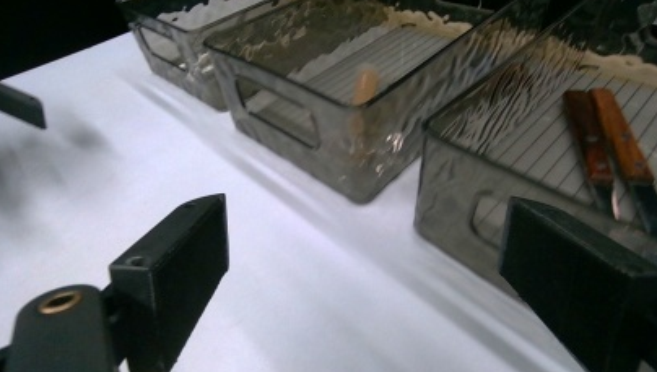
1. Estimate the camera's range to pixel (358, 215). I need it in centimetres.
22.4
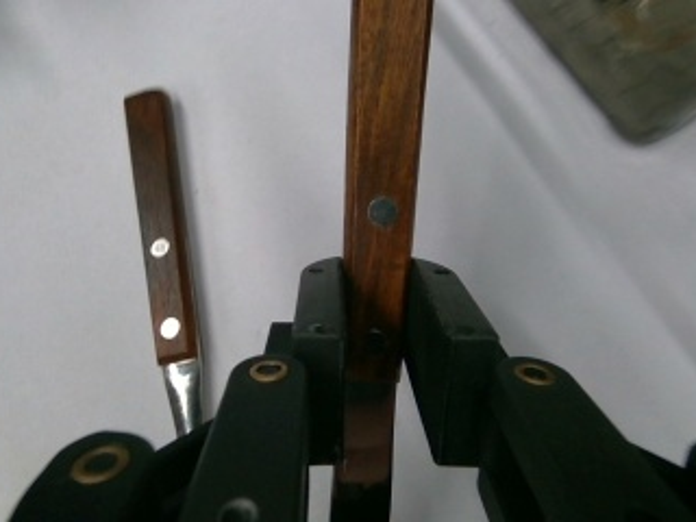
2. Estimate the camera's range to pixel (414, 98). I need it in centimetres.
7.7
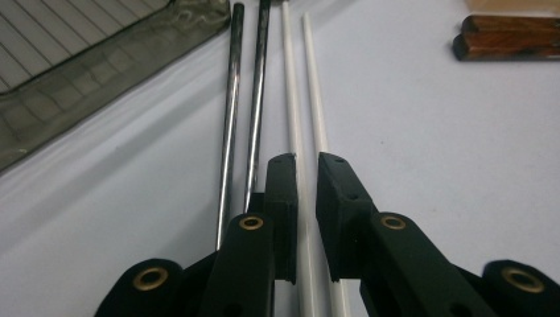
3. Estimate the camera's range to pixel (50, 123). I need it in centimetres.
12.2
